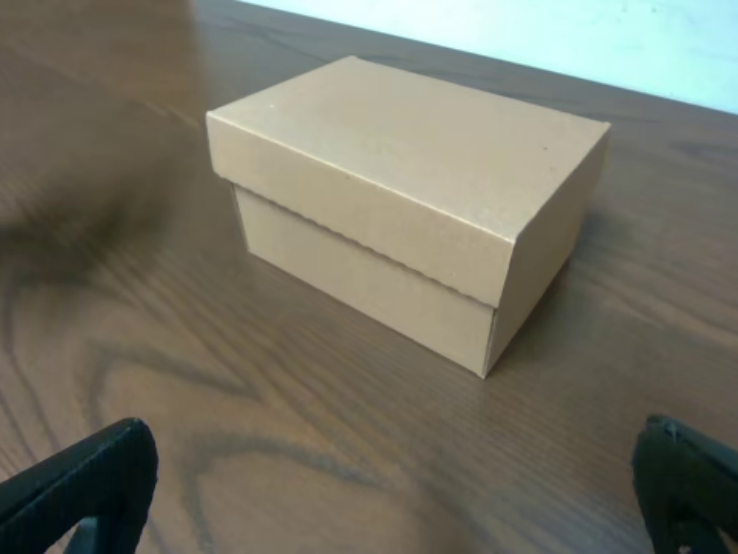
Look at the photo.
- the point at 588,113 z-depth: 20 inches
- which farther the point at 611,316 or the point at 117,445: the point at 611,316
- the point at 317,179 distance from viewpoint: 10 inches
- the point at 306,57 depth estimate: 26 inches
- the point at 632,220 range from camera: 15 inches
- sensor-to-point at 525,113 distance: 12 inches
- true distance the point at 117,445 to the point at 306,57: 26 inches
